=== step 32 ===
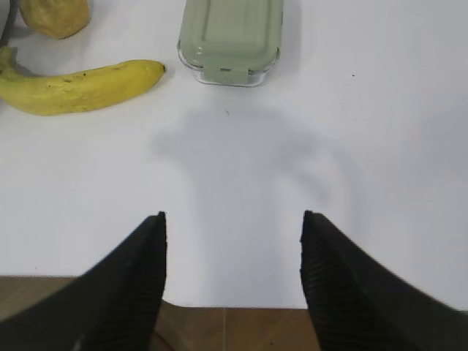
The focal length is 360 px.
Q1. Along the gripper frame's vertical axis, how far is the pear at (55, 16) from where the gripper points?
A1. In the eye-in-hand camera, the up/down gap between the gripper's aim and the pear at (55, 16) is 54 millimetres up.

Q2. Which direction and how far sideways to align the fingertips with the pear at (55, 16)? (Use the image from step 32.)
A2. The TCP must translate sideways to align with the pear at (55, 16), by 189 millimetres left.

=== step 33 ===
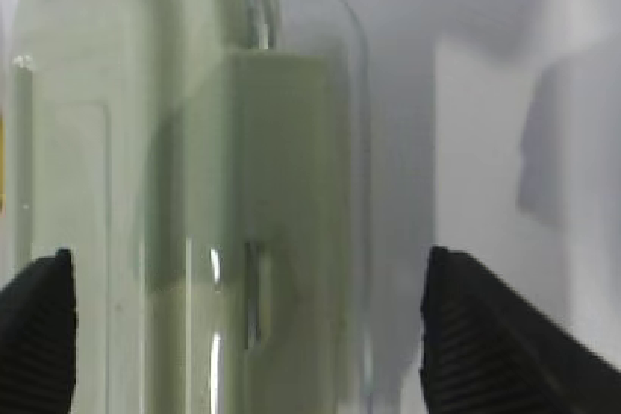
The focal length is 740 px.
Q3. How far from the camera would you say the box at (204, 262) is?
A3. In this image, the depth of the box at (204, 262) is roughly 131 millimetres.

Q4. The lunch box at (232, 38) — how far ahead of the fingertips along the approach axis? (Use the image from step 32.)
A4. The remaining forward travel before the fingers are even with the lunch box at (232, 38) is 277 millimetres.

